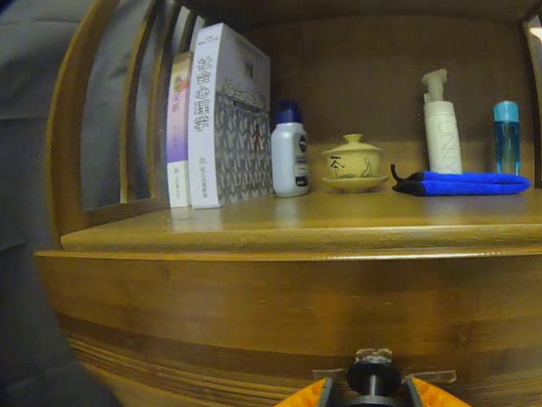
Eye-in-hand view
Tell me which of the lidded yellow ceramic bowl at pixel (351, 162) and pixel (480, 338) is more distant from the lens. The lidded yellow ceramic bowl at pixel (351, 162).
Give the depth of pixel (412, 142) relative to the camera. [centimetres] 45.7 centimetres.
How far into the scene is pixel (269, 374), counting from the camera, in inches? 6.1 inches.
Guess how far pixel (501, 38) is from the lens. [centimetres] 38.3 centimetres.
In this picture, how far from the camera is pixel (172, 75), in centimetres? 39.3 centimetres.
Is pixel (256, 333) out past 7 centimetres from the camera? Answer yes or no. Yes.
